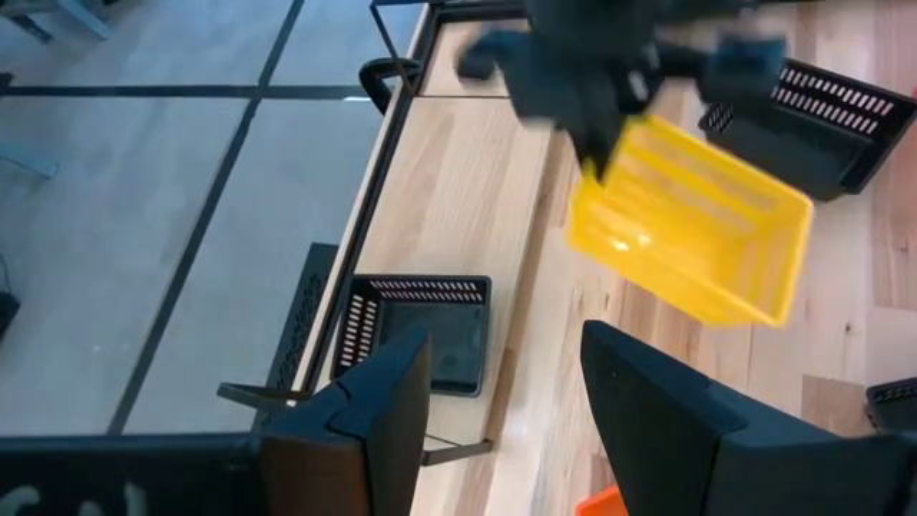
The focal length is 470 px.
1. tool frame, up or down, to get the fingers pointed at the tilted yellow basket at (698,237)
Down.
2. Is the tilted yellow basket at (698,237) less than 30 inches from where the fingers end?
Yes.
